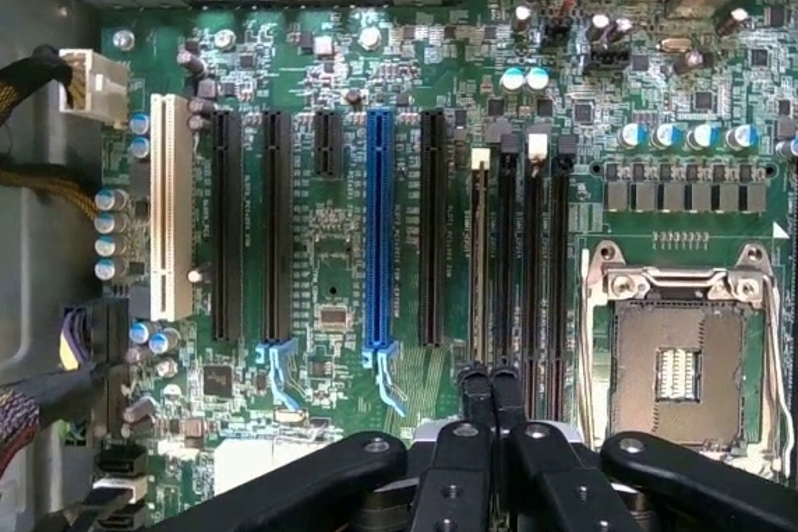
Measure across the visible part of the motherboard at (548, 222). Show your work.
Real span: about 27.0 cm
Edges: (98, 252), (795, 207)
Span in the image = sqrt((795 - 98)^2 + (252 - 207)^2) = 698 px
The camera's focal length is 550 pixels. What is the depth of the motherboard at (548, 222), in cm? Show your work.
Distance = focal length * real span / span in the image = 550 * 27.0 / 698 = 21.3 cm
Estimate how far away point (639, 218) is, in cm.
21.1
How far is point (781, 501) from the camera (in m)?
0.083
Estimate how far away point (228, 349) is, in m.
0.220
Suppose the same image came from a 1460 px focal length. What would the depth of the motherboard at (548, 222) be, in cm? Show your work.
Distance = focal length * real span / span in the image = 1460 * 27.0 / 698 = 56.5 cm
